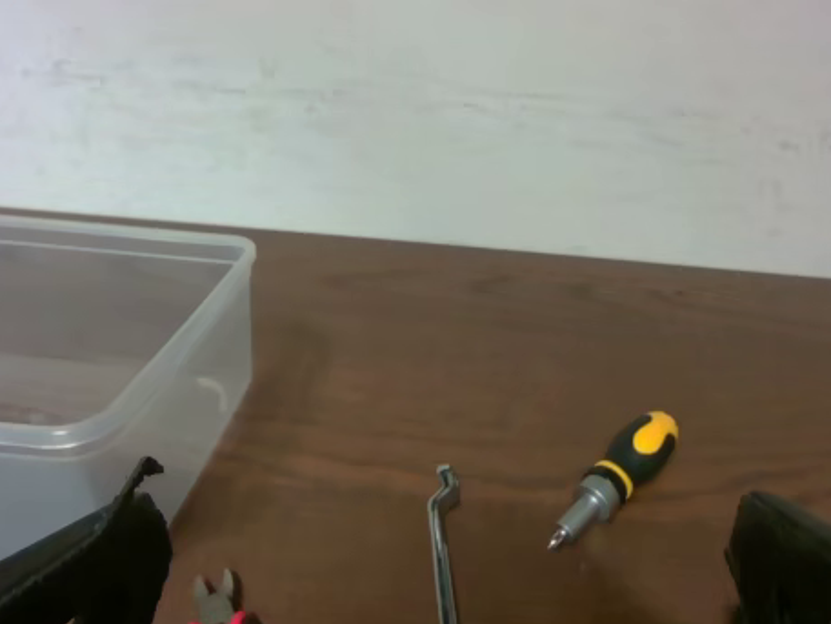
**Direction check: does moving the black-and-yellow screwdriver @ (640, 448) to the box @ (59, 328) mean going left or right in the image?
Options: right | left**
left

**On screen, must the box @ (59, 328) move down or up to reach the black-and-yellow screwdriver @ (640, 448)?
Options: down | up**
down

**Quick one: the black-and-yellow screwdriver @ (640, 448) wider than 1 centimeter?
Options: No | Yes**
Yes

